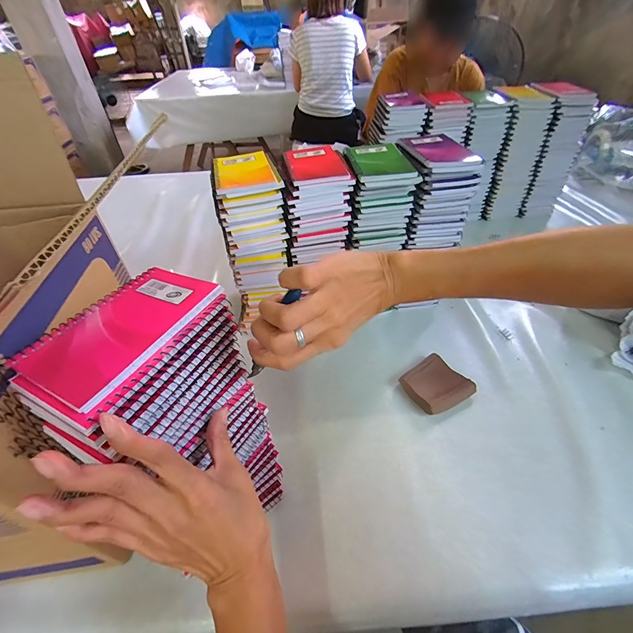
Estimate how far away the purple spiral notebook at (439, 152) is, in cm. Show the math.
Opposite edges: (396, 142), (482, 167)
Real size ≈ 14.0 cm
Size in pixels = √((482 − 396)² + (167 − 142)²) = 90 px
Focal length ≈ 330 px
Distance = focal length × real size / size in pixels = 330 × 14.0 / 90 = 51.3 cm
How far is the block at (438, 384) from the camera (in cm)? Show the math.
Opposite edges: (416, 404), (458, 373)
Real size ≈ 8.4 cm
Size in pixels = √((458 − 416)² + (404 − 373)²) = 52 px
Distance = focal length × real size / size in pixels = 330 × 8.4 / 52 = 53.3 cm
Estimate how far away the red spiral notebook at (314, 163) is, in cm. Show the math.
Opposite edges: (286, 168), (347, 166)
Real size ≈ 9.3 cm
Size in pixels = √((347 − 286)² + (168 − 166)²) = 61 px
Distance = focal length × real size / size in pixels = 330 × 9.3 / 61 = 50.3 cm
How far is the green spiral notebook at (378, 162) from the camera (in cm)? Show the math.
Opposite edges: (345, 150), (421, 179)
Real size ≈ 12.4 cm
Size in pixels = √((421 − 345)² + (179 − 150)²) = 81 px
Distance = focal length × real size / size in pixels = 330 × 12.4 / 81 = 50.5 cm
